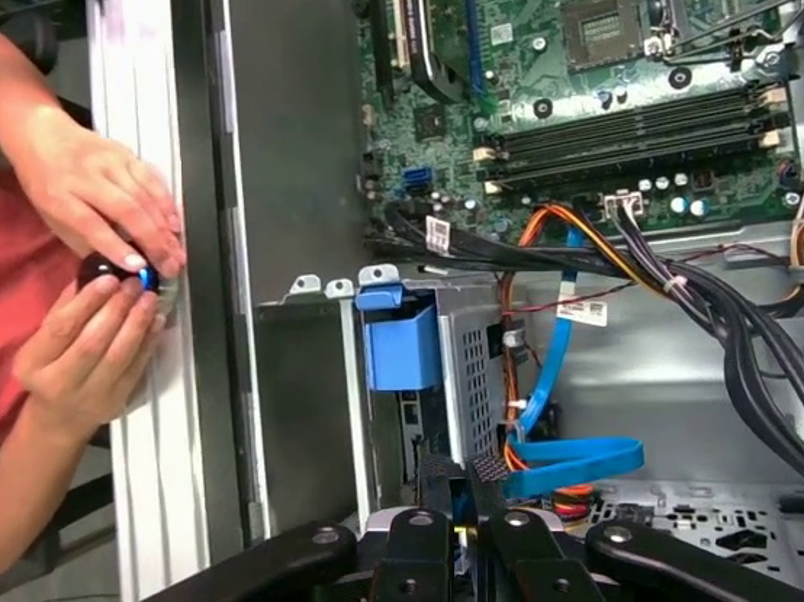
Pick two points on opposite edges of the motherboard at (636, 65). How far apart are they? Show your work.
Physical size ~ 25.0 cm
Endpoints: (363, 77), (789, 59)
Apparent size = sqrt((789 - 363)**2 + (77 - 59)**2) = 426 px
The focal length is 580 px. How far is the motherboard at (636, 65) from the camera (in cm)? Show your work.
Depth = focal length * physical size / apparent size = 580 * 25.0 / 426 = 34.0 cm
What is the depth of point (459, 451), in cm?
21.9
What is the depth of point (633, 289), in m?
0.33
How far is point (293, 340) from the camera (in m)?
0.29
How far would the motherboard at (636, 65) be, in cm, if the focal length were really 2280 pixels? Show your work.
Depth = focal length * physical size / apparent size = 2280 * 25.0 / 426 = 133.8 cm
